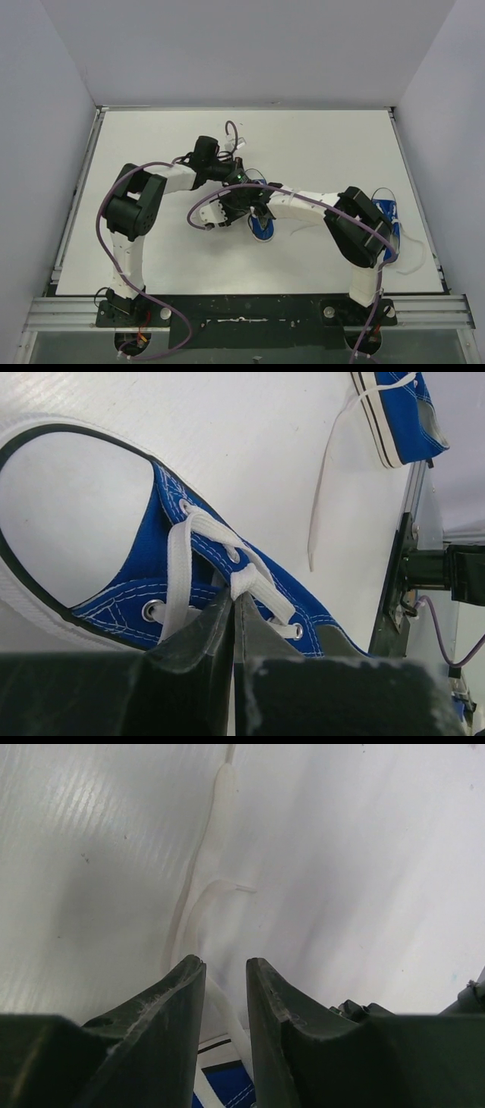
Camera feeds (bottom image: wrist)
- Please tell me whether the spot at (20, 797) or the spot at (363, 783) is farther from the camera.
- the spot at (363, 783)
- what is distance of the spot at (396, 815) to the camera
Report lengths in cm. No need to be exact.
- 23 cm
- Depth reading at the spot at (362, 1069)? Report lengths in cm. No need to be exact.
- 4 cm
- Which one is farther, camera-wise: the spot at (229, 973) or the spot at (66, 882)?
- the spot at (229, 973)
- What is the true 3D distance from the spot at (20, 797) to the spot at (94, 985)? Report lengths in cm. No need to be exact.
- 8 cm
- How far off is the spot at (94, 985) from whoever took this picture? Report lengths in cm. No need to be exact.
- 15 cm
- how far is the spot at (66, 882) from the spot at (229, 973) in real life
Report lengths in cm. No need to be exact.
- 10 cm
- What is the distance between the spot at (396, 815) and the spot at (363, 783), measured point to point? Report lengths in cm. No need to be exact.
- 4 cm
